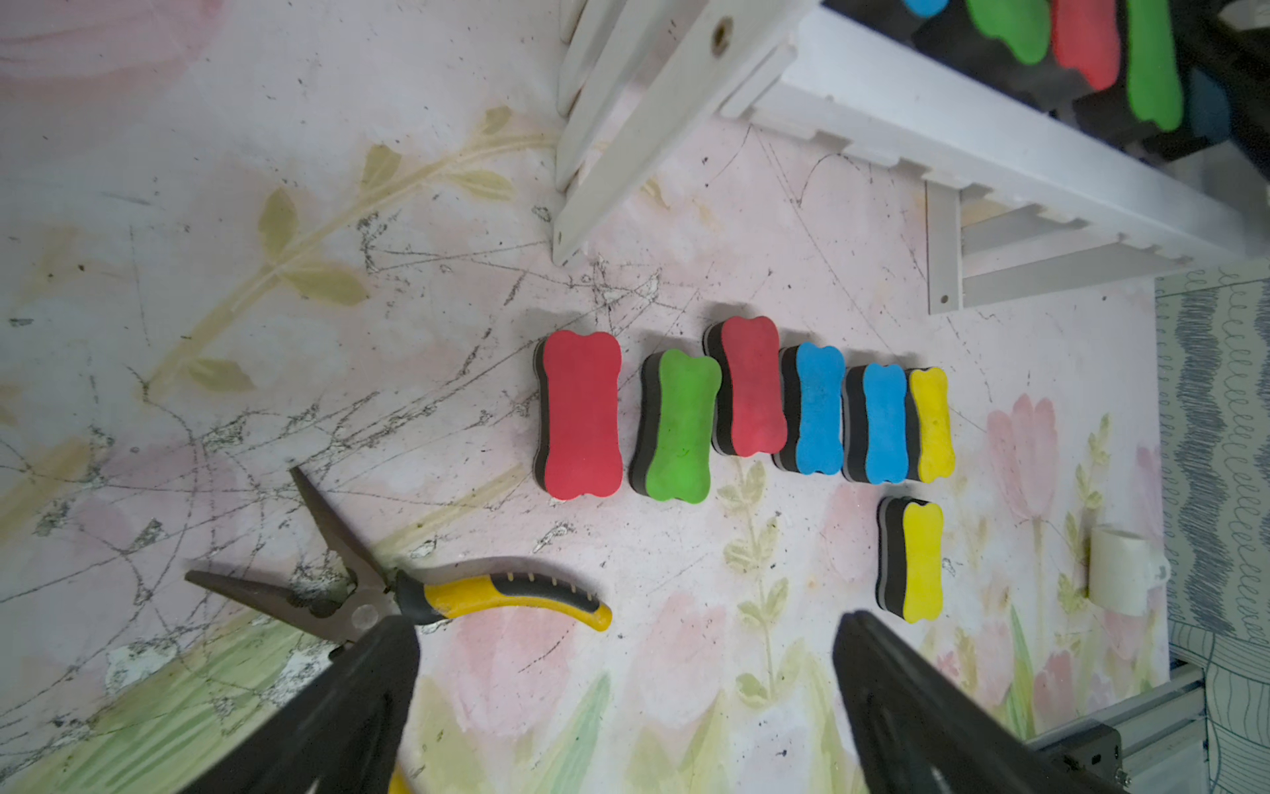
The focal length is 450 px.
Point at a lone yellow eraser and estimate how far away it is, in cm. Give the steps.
Location: (921, 560)
Endpoints: (878, 559), (941, 559)
Size in the image = 941 - 878 = 63 px
Real size ≈ 4.1 cm
Depth = focal length * real size / size in the image = 450 * 4.1 / 63 = 29.3 cm
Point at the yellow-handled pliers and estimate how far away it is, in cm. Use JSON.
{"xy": [507, 593], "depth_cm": 19.2}
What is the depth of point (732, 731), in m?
0.250
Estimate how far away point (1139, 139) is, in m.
0.154
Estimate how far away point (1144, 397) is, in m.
0.465
